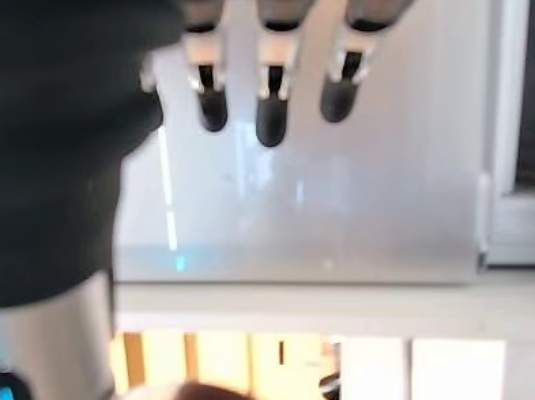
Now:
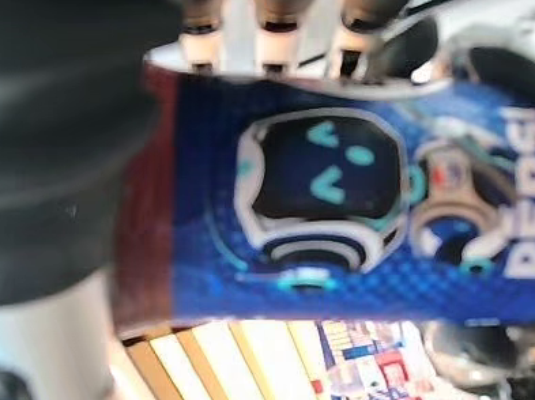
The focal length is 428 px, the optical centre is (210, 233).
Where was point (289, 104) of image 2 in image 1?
moved
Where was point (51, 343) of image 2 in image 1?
moved
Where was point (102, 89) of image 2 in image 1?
on the gripper
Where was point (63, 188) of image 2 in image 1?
on the gripper
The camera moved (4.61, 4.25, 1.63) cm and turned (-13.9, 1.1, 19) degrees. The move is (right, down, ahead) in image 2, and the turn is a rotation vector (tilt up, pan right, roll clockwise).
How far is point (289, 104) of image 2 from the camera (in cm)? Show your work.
Same point in image 1: it moved, so can't triangulate
Depth by eye ~ 9.0 cm
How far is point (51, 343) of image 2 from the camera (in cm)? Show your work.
Same point in image 1: it moved, so can't triangulate
Depth by eye ~ 7.7 cm
